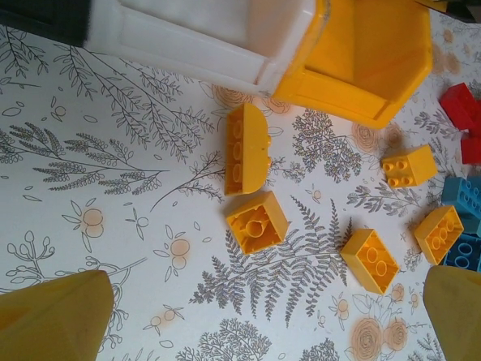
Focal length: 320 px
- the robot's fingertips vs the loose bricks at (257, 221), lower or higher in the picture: lower
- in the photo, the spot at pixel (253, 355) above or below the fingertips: below
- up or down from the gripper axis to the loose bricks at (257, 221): down
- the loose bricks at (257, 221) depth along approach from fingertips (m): 0.114
